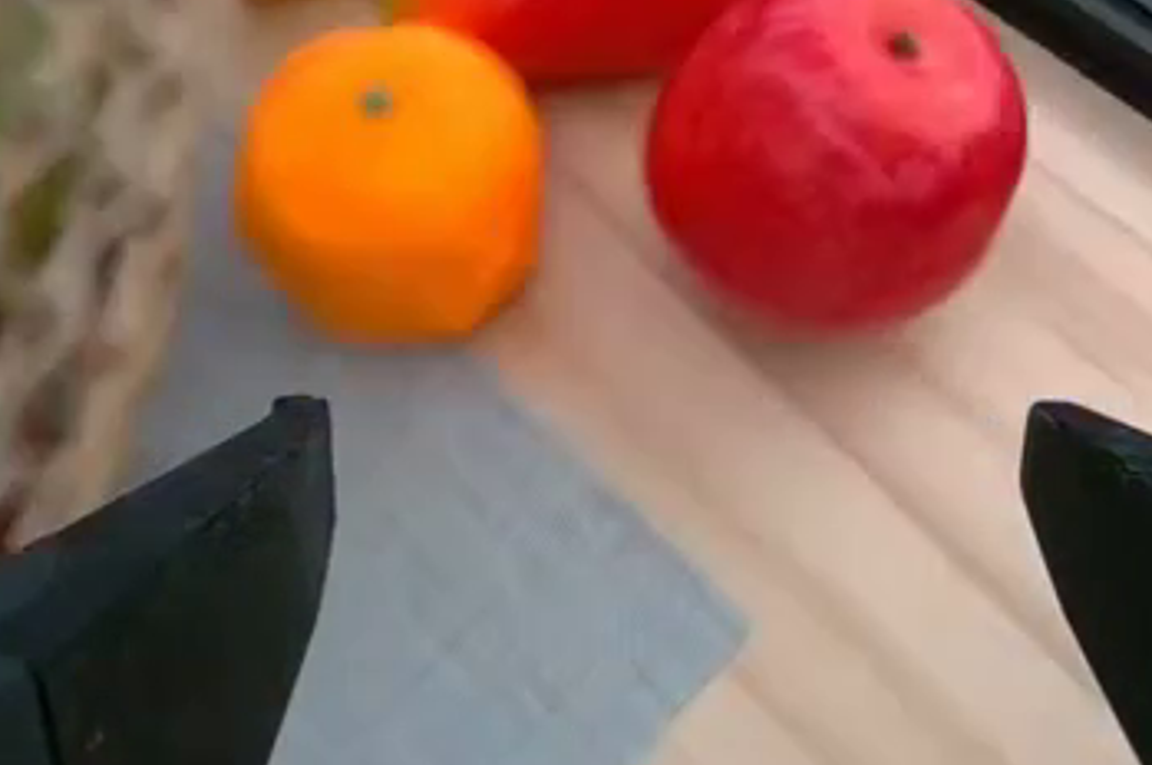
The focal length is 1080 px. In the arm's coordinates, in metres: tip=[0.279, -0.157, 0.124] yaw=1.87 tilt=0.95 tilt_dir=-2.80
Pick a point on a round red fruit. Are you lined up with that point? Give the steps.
Round red fruit: at (833, 143)
Going straight down, the gripper lands at: (686, 705)
Gap right in the image ≈ 0.032 m
Gap up in the image ≈ 0.091 m
Image right, in the arm's axes = (cos(yaw), sin(yaw)) = (cos(1.87), sin(1.87)) = (-0.295, 0.956)
Image up, in the arm's axes = (-sin(yaw), cos(yaw)) = (-0.956, -0.295)
Move = gap right × image right + gap up × image up = 0.032 × (-0.295, 0.956) + 0.091 × (-0.956, -0.295) = (-0.096, 0.004) m
New position = tip + move = (0.279, -0.157) + (-0.096, 0.004) = (0.183, -0.153) m
Length of the move = √((-0.096)² + 0.004²) = 0.096 m
Lined up (within 0.02 m)? 0.096 ≥ 0.02, so no
